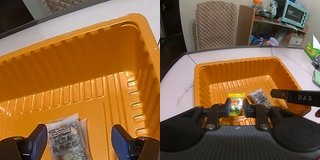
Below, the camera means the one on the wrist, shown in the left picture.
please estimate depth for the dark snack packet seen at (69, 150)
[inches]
7.9
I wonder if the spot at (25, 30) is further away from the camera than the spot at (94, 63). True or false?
True
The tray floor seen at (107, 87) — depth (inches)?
10.3
